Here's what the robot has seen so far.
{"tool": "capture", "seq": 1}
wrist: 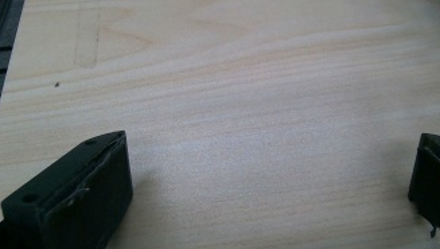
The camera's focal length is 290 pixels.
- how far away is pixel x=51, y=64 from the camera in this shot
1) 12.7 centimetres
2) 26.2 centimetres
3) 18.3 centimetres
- 1)
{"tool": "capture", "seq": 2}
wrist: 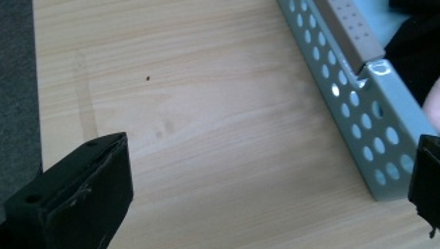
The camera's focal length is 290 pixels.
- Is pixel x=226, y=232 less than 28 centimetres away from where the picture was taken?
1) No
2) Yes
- 2)
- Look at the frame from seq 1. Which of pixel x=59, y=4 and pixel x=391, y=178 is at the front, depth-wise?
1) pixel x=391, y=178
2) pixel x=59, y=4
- 1)
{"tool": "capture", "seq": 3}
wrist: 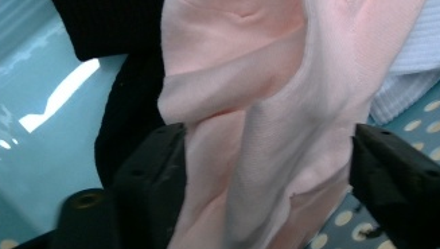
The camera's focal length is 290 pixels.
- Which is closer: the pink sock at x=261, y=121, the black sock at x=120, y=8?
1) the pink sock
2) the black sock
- 1)
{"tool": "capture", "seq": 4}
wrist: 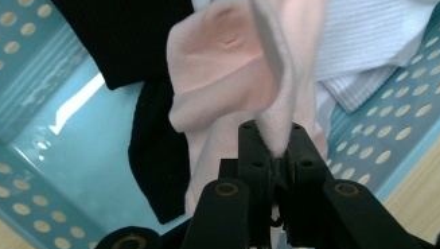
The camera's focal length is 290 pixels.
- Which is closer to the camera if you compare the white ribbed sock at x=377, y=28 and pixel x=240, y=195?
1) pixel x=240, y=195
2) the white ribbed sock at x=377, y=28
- 1)
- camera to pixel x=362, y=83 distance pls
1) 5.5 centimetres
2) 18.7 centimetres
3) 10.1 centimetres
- 2)
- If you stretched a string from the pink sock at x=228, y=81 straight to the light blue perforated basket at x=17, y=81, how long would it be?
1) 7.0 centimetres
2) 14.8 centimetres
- 2)
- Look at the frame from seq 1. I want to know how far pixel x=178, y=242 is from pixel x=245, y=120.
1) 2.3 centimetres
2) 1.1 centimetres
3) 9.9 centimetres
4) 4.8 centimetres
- 4)
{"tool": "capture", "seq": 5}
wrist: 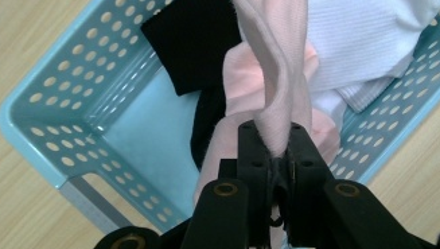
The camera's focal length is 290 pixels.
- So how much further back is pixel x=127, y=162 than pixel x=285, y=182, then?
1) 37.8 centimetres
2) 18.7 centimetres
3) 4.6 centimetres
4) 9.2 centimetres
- 2)
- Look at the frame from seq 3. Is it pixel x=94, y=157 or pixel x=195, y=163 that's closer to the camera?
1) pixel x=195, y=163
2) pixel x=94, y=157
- 1)
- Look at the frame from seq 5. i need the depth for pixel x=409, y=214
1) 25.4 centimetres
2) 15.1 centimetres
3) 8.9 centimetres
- 1)
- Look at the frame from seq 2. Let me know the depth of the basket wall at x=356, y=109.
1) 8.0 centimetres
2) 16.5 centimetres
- 2)
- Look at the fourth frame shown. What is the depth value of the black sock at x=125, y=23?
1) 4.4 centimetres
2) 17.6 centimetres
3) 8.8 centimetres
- 2)
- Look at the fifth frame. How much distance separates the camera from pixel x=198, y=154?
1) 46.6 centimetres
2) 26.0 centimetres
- 2)
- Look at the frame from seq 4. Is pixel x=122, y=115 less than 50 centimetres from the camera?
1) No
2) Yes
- 2)
